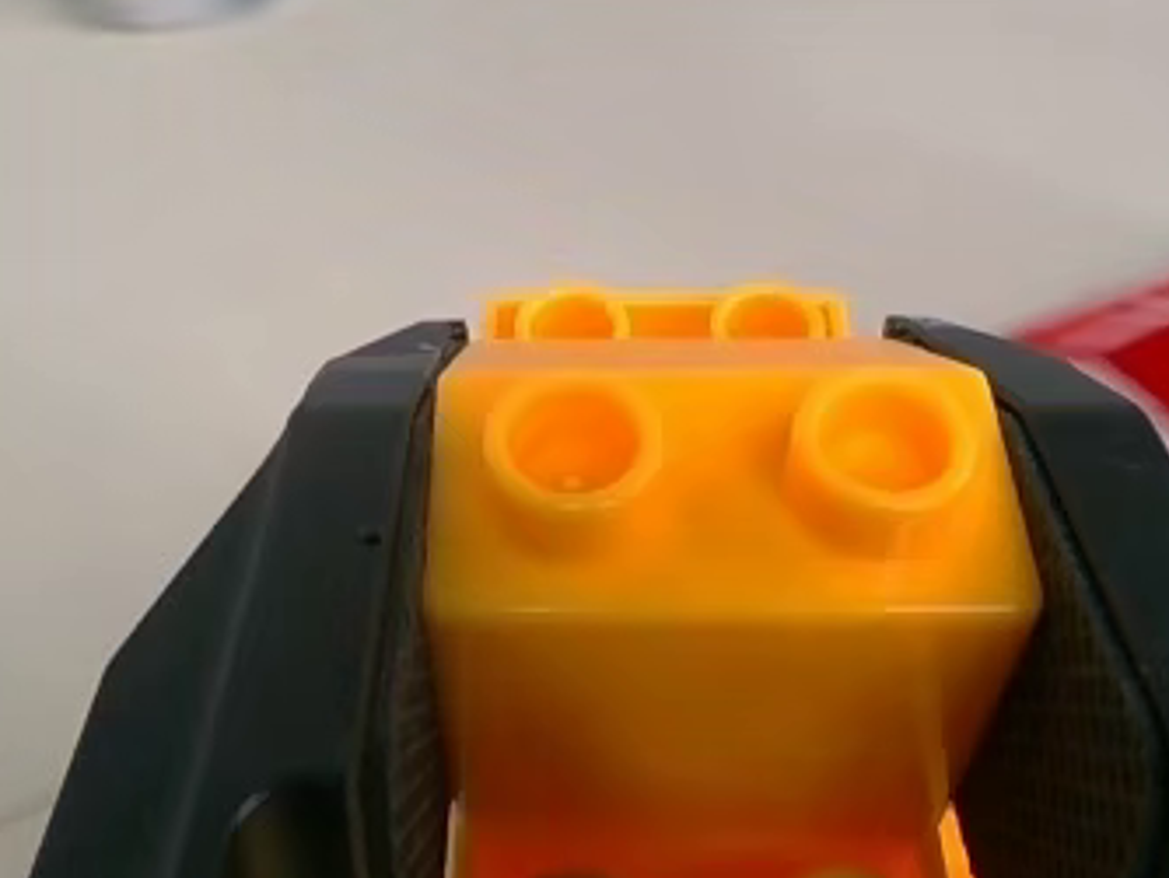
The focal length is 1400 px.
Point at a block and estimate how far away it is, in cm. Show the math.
Location: (722, 599)
Edge pixels: (442, 687), (999, 687)
Size in the image = 999 - 442 = 557 px
Actual size ~ 2.9 cm
Distance = focal length * actual size / size in the image = 1400 * 2.9 / 557 = 7.3 cm
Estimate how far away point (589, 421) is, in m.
0.08
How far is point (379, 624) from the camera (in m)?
0.06
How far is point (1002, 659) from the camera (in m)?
0.07
